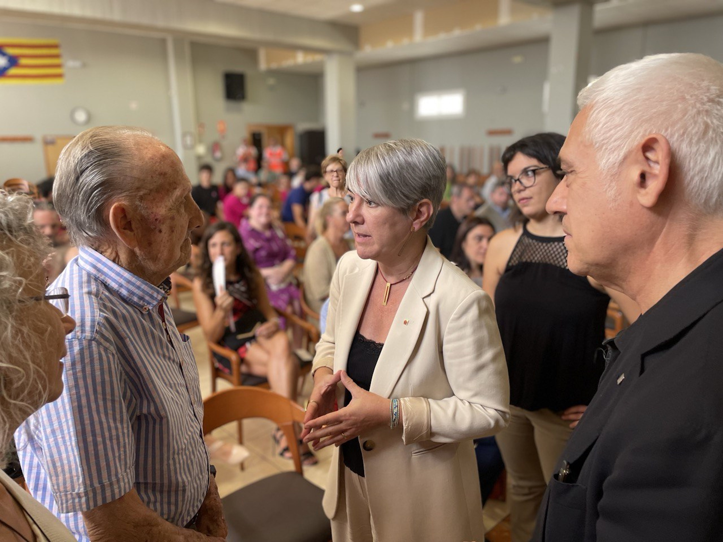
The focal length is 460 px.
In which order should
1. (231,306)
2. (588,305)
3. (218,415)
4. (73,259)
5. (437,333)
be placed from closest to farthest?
(73,259)
(437,333)
(588,305)
(218,415)
(231,306)

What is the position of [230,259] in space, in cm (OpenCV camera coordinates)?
(-91, -8, 319)

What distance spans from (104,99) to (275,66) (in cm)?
510

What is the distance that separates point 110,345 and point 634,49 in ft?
35.5

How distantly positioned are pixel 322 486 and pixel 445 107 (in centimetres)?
1123

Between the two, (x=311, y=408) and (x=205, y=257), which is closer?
(x=311, y=408)

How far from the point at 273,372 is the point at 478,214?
2461 millimetres

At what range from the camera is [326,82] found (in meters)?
10.5

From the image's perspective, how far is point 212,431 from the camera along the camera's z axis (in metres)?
2.47

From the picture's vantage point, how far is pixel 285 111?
46.9 ft

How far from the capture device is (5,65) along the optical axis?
340 inches

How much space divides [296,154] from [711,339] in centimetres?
1471

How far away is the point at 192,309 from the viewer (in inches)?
227

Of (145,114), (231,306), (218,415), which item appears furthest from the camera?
(145,114)

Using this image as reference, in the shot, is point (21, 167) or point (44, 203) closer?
point (44, 203)

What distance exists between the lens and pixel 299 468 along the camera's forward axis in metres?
1.97

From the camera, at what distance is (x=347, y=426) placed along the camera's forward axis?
1177mm

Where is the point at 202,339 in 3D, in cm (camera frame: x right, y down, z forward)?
(-171, 73, 496)

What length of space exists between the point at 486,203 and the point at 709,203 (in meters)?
5.19

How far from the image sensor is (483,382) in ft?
4.00

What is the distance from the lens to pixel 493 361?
122 cm

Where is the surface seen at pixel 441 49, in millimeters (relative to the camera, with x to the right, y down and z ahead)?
(1883, -5226, 10852)

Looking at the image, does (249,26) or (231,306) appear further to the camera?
(249,26)
